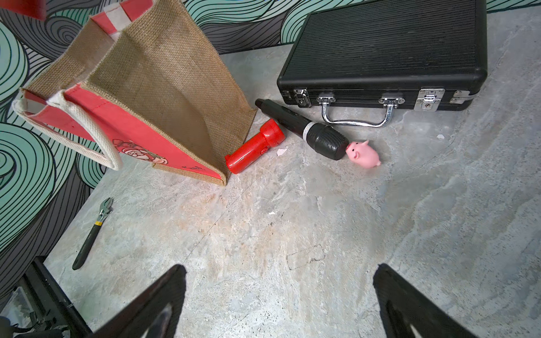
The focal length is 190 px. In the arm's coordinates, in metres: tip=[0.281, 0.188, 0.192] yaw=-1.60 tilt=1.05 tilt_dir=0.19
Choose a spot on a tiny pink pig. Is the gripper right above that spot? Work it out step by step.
Tiny pink pig: at (361, 154)
Going straight down, the gripper lands at: (327, 285)
Error right in the picture: about 0.073 m
Error up in the picture: about 0.153 m
Picture right, in the arm's axes = (cos(yaw), sin(yaw)) = (cos(-1.60), sin(-1.60)) = (-0.029, -1.000)
Picture up, in the arm's axes = (-sin(yaw), cos(yaw)) = (1.000, -0.029)
Move = error right * picture right + error up * picture up = 0.073 * (-0.029, -1.000) + 0.153 * (1.000, -0.029) = (0.151, -0.077) m
New position = tip + move = (0.281, 0.188) + (0.151, -0.077) = (0.432, 0.111) m
Length of the move = sqrt(0.151^2 + (-0.077)^2) = 0.169 m
Lined up (within 0.02 m)? 0.169 >= 0.02, so no
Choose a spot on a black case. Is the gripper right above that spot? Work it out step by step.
Black case: at (374, 49)
Going straight down, the gripper lands at: (327, 285)
Error right in the picture: about 0.126 m
Error up in the picture: about 0.312 m
Picture right, in the arm's axes = (cos(yaw), sin(yaw)) = (cos(-1.60), sin(-1.60)) = (-0.029, -1.000)
Picture up, in the arm's axes = (-sin(yaw), cos(yaw)) = (1.000, -0.029)
Move = error right * picture right + error up * picture up = 0.126 * (-0.029, -1.000) + 0.312 * (1.000, -0.029) = (0.308, -0.135) m
New position = tip + move = (0.281, 0.188) + (0.308, -0.135) = (0.589, 0.053) m
Length of the move = sqrt(0.308^2 + (-0.135)^2) = 0.336 m
Lined up (within 0.02 m)? 0.336 >= 0.02, so no
